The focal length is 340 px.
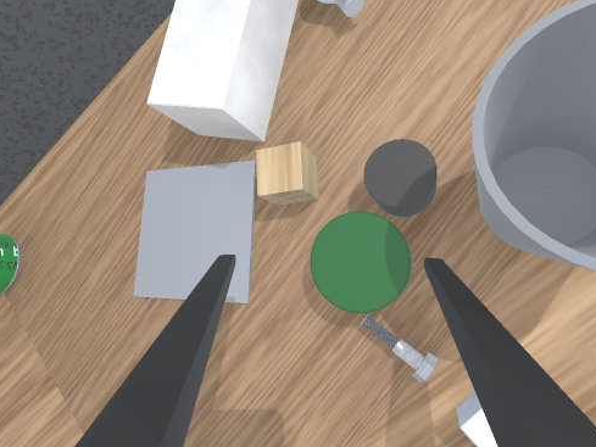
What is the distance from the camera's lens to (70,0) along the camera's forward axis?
49.5 centimetres

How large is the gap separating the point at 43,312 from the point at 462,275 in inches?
12.31

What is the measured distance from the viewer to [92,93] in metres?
0.618

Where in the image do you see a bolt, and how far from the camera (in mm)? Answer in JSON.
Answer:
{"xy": [404, 350], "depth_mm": 169}

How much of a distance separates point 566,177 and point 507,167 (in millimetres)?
25

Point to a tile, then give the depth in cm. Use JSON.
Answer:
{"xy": [195, 228], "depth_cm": 23.6}

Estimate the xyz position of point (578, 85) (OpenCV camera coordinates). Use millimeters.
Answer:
(104, -51, 120)

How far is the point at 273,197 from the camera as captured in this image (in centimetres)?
19.8

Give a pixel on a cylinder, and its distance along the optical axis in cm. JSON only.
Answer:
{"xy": [361, 262], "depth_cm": 16.8}

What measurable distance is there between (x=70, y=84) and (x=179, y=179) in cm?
49.9

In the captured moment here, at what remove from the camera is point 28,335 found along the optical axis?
0.285 meters

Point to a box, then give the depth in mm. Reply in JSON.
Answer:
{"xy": [227, 38], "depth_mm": 187}

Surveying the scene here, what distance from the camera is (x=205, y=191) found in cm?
23.7

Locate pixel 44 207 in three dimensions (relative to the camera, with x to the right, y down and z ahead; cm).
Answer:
(-21.9, -1.5, 30.1)

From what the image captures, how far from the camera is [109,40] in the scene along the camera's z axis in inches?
22.31

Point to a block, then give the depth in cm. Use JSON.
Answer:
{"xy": [287, 174], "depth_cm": 18.7}

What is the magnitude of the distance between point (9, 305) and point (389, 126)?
1.126 feet

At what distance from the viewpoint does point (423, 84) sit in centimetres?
19.3

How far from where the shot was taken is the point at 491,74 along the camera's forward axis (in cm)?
9.6
